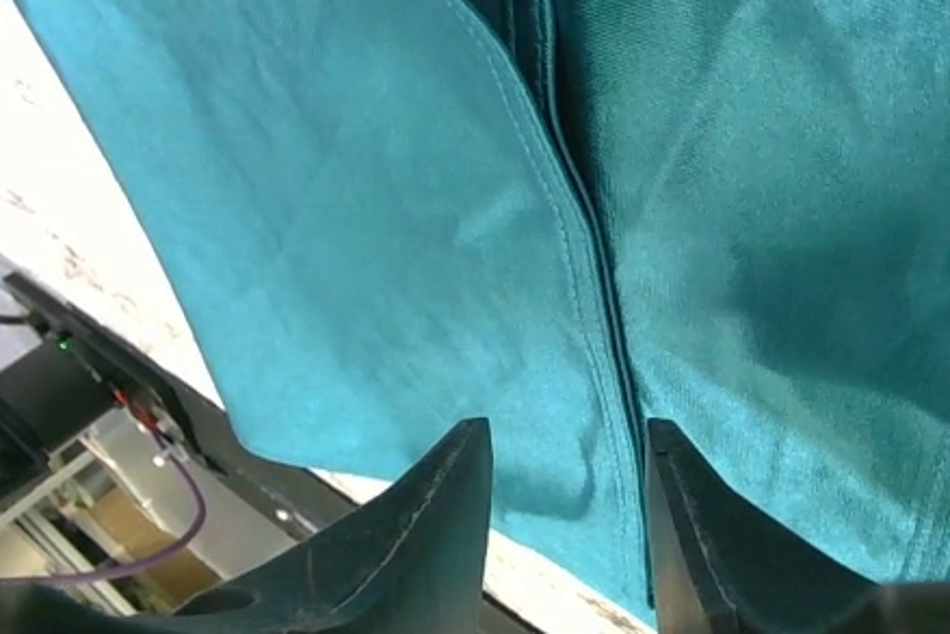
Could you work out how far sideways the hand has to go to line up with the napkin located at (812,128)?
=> 3.6 cm to the right.
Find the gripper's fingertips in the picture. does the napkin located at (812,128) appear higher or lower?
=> Higher.
